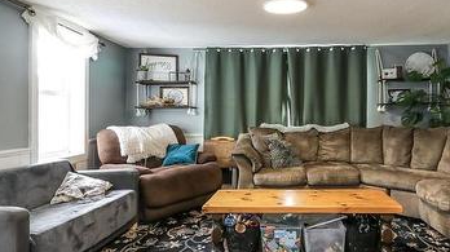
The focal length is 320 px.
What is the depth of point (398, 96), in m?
4.70
